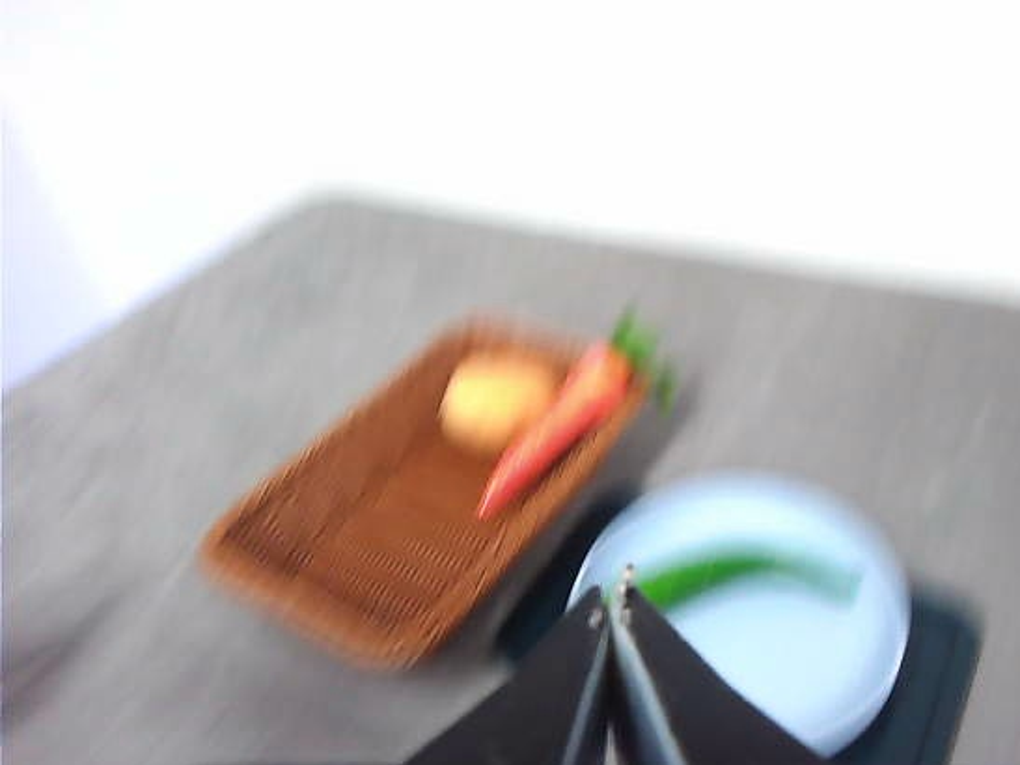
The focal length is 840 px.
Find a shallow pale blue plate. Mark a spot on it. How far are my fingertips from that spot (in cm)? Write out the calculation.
Where the fingertips would meet: at (618, 647), depth ≈ 12.3 cm
Shallow pale blue plate: at (813, 657), depth ≈ 48.8 cm
Ahead = object depth - fingertip depth = 48.8 - 12.3 = 36.5 cm
Right of the fingertips ≈ 11.6 cm
Down from the fingertips ≈ 9.4 cm
Total distance = sqrt(ahead^2 + right^2 + down^2) = sqrt(36.5^2 + 11.6^2 + 9.4^2) = 39.4 cm
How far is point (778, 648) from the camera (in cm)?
49.6
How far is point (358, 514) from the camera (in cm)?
61.7
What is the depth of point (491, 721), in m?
0.087
